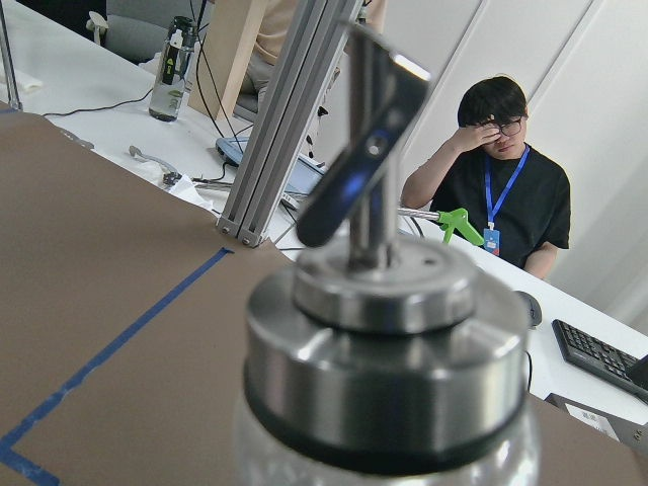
i need the depth for point column 176, row 241
Round it.

60 cm.

Point column 348, row 206: more than 7 cm from the lens or not?

Yes.

What distance is point column 302, row 196 from the camera at? Round it.

100 cm.

How far away does point column 38, row 110 sit from the point where this was shot? Round it.

94 cm.

Find the distance between point column 461, row 424 and the camera. Round it.

16 cm.

Checking: how far is point column 29, row 207 from my camera right now? Round it.

54 cm.

What is the true 3D distance from point column 461, row 424 to point column 302, row 196? Round it.

85 cm.

What's the depth to point column 36, row 197? Round it.

56 cm.

